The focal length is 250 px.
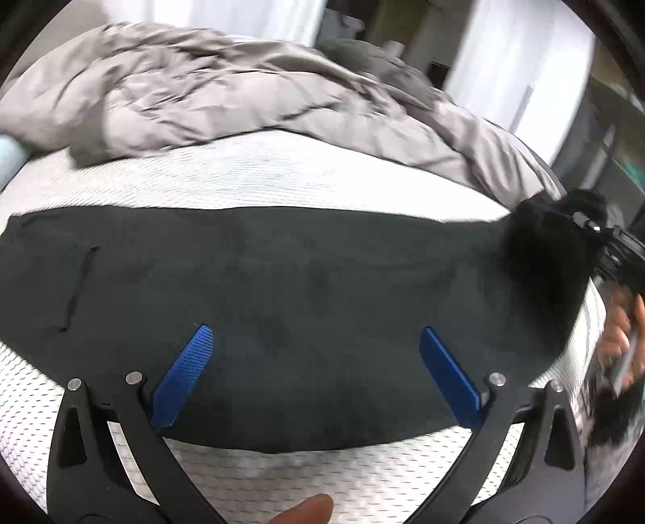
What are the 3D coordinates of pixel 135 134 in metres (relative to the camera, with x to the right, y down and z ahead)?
(-0.323, -0.223, 0.311)

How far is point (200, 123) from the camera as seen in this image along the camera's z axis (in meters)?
0.39

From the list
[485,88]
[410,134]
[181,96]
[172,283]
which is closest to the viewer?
[172,283]

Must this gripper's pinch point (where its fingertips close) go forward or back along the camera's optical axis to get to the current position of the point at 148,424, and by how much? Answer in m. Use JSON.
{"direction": "back", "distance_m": 0.086}

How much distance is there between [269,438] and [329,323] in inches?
3.98

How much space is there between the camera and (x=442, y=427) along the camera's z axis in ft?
0.51

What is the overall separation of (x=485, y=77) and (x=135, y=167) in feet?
7.63

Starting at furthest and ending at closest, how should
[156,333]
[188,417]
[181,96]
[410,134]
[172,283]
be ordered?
[410,134] → [181,96] → [172,283] → [156,333] → [188,417]

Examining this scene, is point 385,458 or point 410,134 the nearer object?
point 385,458

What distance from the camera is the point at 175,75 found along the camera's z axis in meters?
0.40

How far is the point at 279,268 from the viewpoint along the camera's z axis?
21.9 cm

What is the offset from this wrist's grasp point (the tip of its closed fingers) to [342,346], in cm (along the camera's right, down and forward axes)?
(2.1, 3.3, 5.2)

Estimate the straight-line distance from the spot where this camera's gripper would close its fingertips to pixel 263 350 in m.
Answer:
0.06

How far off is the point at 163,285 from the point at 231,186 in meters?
0.19

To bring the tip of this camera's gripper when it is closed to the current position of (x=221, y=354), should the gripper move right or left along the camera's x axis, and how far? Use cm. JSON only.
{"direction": "left", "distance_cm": 6.7}

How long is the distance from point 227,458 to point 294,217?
242 mm

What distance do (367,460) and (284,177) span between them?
1.217 feet

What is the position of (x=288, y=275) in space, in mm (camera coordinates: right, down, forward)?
(-24, 15, 215)

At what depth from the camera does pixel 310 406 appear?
15.0cm

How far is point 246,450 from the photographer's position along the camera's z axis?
0.403 feet

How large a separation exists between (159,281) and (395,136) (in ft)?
1.81

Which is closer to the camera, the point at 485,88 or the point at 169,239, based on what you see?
the point at 169,239

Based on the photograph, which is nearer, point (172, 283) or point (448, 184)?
point (172, 283)

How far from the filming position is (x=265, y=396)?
14.7 cm

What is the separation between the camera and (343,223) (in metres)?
0.28

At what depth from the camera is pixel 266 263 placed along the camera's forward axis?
22.0 centimetres

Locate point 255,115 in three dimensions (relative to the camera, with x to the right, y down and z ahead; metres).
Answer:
(-0.126, -0.300, 0.444)
